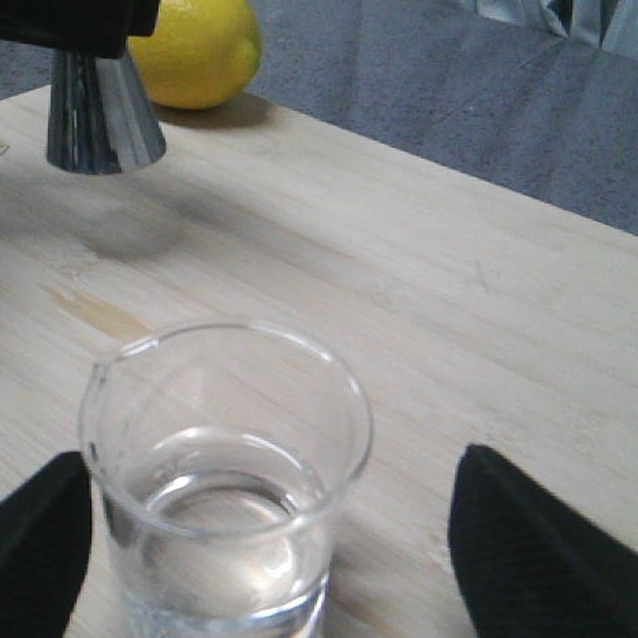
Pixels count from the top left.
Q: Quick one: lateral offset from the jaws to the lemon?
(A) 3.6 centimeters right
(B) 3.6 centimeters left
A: (B)
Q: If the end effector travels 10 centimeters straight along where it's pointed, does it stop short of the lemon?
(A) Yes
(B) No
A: (A)
